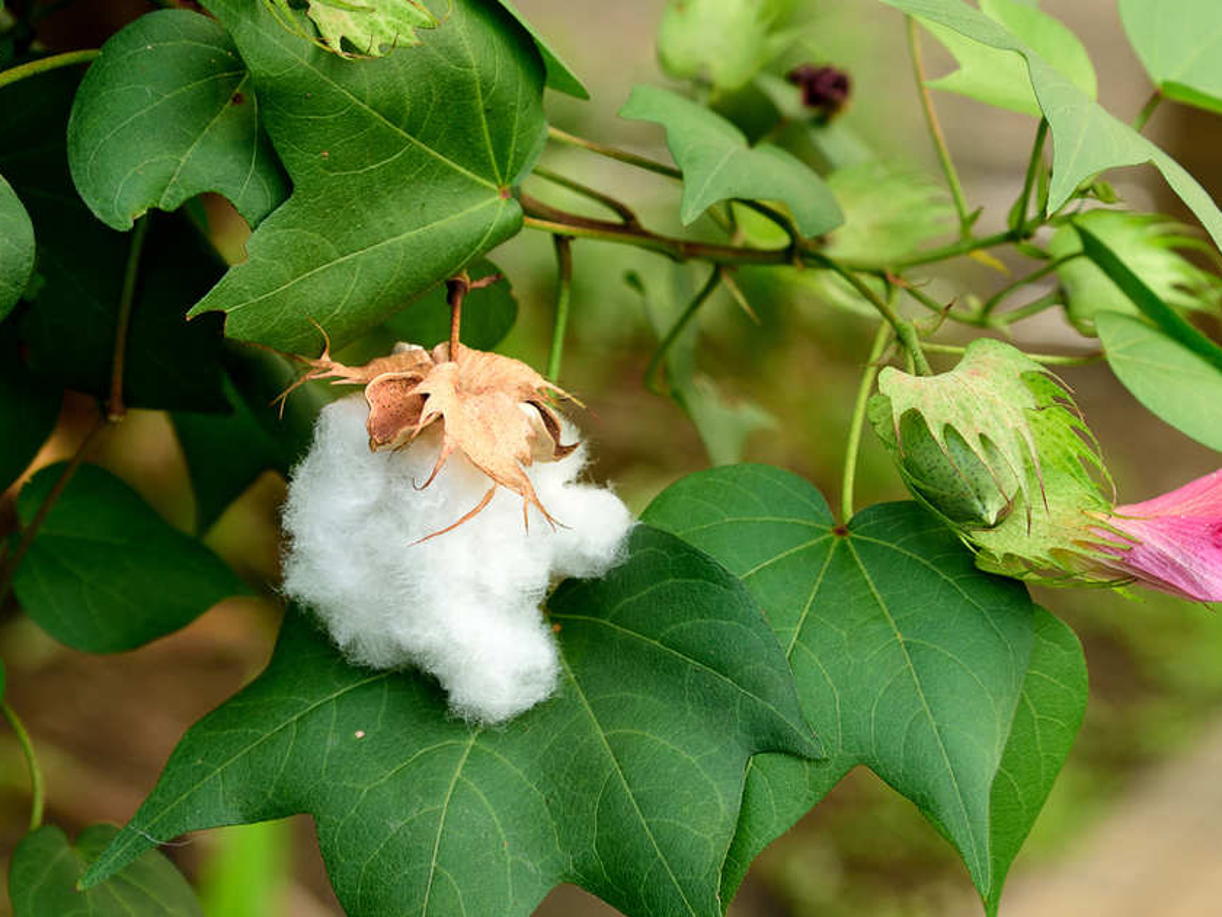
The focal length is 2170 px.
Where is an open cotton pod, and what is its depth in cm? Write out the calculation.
Pixel: (448, 526)
Opposite edges: (396, 355), (506, 718)
Apparent size = sqrt((506 - 396)^2 + (718 - 355)^2) = 379 px
True size: about 7.9 cm
Depth = focal length * true size / apparent size = 2170 * 7.9 / 379 = 45.2 cm
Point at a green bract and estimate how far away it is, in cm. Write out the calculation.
Pixel: (995, 456)
Opposite edges: (893, 368), (1078, 549)
Apparent size = sqrt((1078 - 893)^2 + (549 - 368)^2) = 259 px
True size: about 5.5 cm
Depth = focal length * true size / apparent size = 2170 * 5.5 / 259 = 46.1 cm
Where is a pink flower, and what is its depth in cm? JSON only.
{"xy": [1200, 539], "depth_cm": 46.9}
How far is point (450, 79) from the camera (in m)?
0.46
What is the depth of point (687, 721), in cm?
44.5
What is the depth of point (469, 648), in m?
0.44
